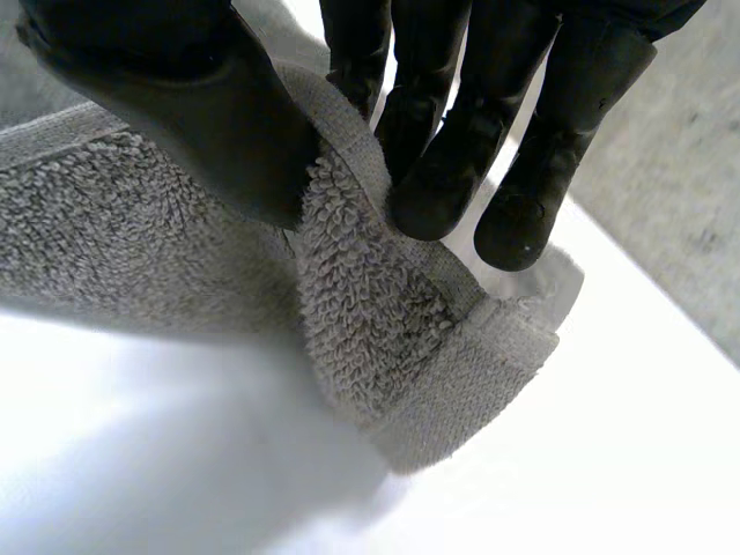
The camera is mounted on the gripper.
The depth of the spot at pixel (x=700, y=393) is 39 cm.
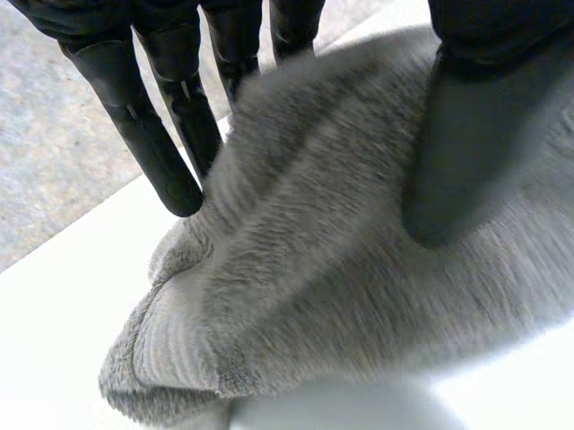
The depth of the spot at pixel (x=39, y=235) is 57 cm.
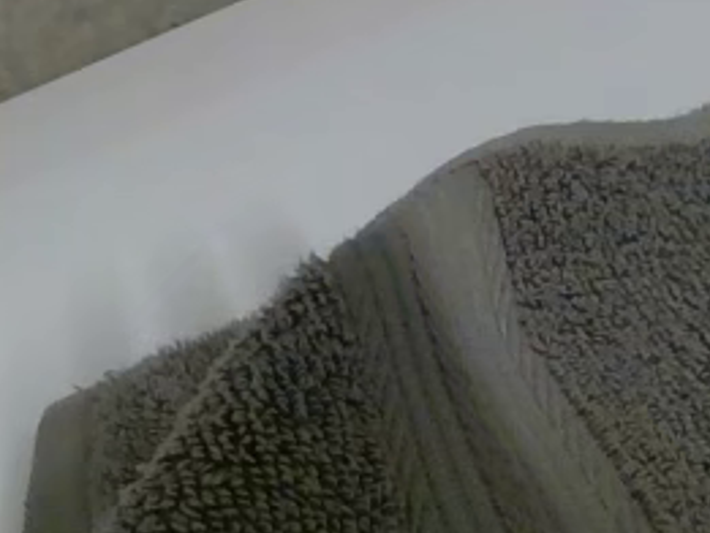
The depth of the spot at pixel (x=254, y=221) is 36 cm.
